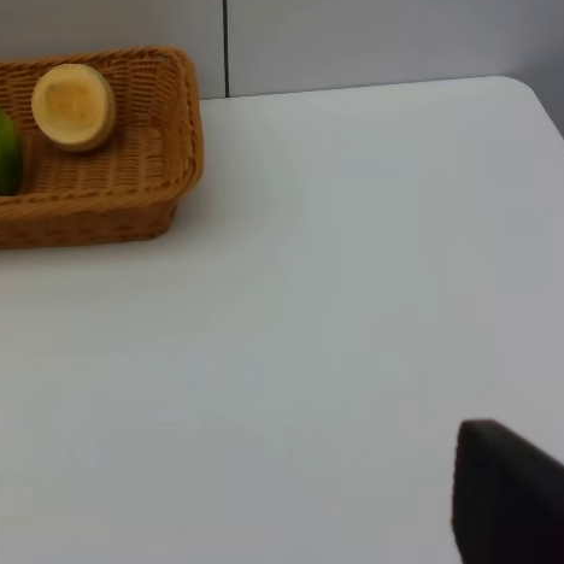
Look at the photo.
Q1. With an aperture of 16 cm, is the gripper too narrow for the pale round fruit at 75,104? Answer in JSON.
A1. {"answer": false}

Q2. vertically in the picture, does the orange-tan basket at 104,207 go down or up to reach the pale round fruit at 75,104? Answer in JSON.
A2. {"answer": "up"}

